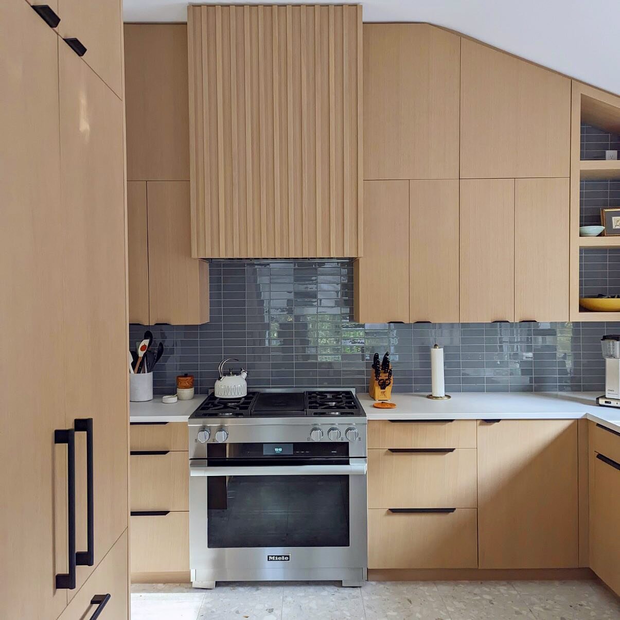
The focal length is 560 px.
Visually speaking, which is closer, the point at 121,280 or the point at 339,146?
the point at 121,280

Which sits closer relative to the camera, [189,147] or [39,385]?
[39,385]

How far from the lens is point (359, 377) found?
342 centimetres

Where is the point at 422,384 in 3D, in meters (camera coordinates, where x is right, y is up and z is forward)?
(0.68, -0.45, 3.41)

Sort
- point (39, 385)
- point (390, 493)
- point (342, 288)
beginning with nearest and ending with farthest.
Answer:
point (39, 385), point (390, 493), point (342, 288)

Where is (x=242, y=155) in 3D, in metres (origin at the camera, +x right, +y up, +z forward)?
(-0.36, 0.82, 2.98)

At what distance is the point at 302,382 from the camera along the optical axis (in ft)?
11.2

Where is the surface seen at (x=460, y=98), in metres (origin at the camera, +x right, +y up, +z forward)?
(0.81, 1.14, 3.02)

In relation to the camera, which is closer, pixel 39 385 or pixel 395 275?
pixel 39 385

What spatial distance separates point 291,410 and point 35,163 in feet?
6.86

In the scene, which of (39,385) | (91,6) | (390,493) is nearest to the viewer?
(39,385)

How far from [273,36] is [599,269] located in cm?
230

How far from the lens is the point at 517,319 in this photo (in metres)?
3.05

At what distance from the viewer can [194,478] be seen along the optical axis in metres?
2.79

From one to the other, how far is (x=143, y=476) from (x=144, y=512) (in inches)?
7.0

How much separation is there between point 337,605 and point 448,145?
94.6 inches

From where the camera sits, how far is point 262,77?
116 inches

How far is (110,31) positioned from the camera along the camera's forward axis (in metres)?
1.43

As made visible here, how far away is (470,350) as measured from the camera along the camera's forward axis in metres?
3.40

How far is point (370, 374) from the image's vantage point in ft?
11.2

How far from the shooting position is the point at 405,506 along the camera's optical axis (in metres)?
2.84

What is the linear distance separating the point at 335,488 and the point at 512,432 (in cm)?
93

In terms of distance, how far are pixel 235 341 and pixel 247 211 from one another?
84 centimetres
